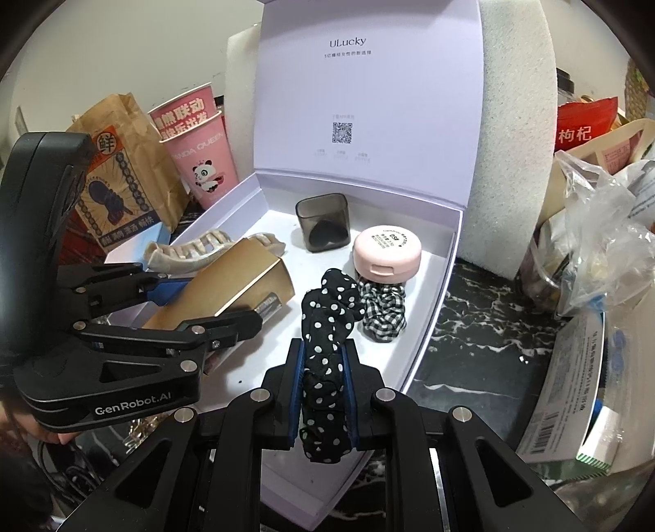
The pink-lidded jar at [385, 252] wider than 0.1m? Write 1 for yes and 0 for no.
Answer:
0
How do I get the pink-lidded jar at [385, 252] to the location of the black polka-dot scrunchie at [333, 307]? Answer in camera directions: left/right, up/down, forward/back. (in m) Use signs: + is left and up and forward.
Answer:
0.037, -0.031, -0.045
